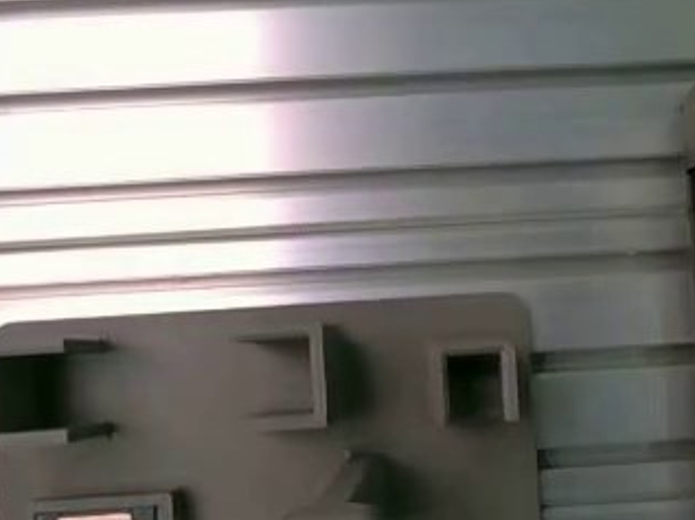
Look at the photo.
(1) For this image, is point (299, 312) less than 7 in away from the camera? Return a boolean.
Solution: False
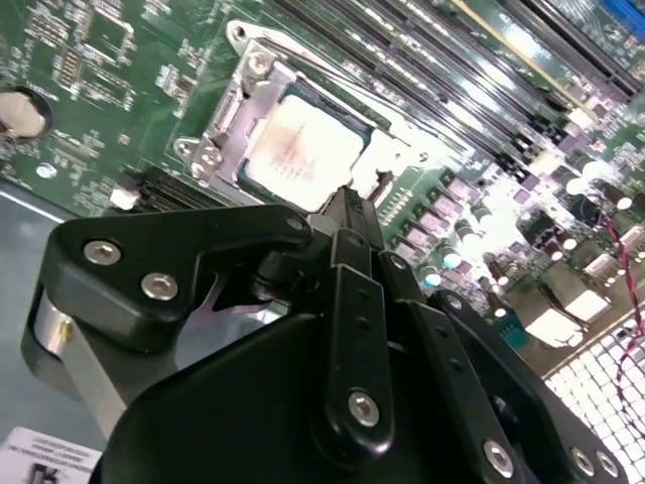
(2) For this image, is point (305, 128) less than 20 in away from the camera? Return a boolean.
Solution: True
